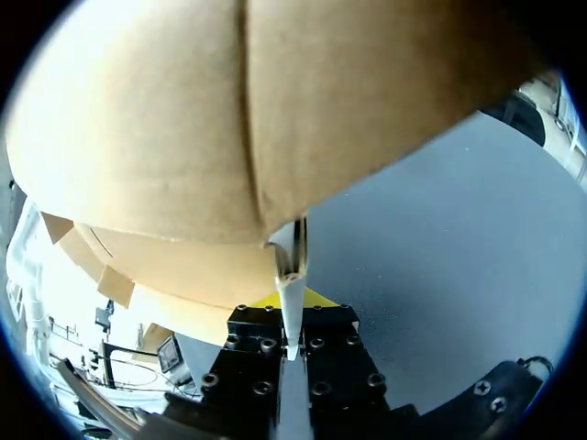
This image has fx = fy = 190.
the surface at [365, 226] camera distance: 0.217 m.
farther item, the surface at [444, 175] vs the surface at [437, 249]: The surface at [444, 175].
excess range of the surface at [360, 305] relative to the surface at [415, 300]: 0.025 m.
the surface at [389, 329] z-depth: 0.149 m.
depth reading for the surface at [398, 346]: 0.135 m.
